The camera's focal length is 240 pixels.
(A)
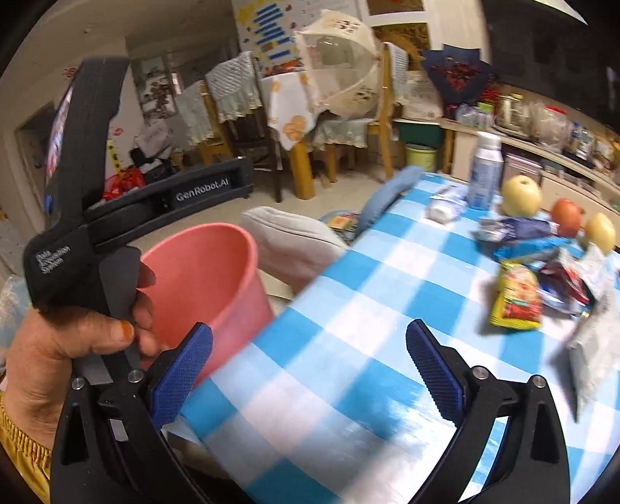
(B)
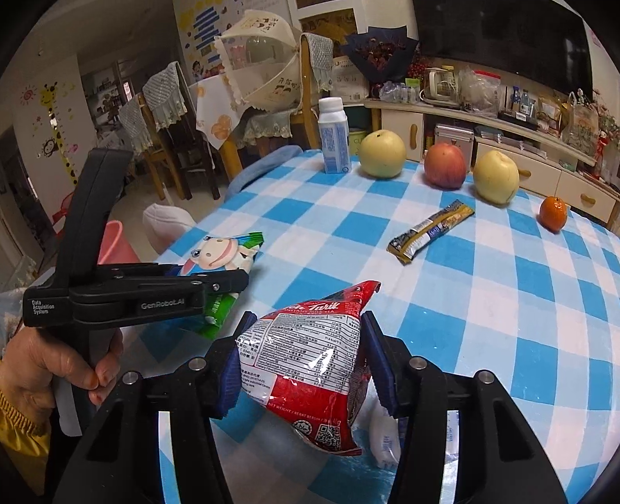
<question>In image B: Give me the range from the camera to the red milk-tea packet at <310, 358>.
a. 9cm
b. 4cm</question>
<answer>a.</answer>
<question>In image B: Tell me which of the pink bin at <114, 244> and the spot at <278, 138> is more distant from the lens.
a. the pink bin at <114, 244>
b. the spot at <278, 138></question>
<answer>b.</answer>
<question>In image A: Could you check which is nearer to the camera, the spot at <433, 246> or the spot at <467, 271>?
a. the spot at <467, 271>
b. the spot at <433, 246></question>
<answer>a.</answer>
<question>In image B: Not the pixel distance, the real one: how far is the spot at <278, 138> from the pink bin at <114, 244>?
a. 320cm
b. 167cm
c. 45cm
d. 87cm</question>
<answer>b.</answer>
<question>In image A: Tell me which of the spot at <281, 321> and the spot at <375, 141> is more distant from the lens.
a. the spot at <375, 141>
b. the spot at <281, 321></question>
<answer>a.</answer>
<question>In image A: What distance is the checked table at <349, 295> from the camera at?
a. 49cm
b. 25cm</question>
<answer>b.</answer>
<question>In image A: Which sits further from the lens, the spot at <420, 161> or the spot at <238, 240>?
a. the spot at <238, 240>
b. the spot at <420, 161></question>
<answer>b.</answer>
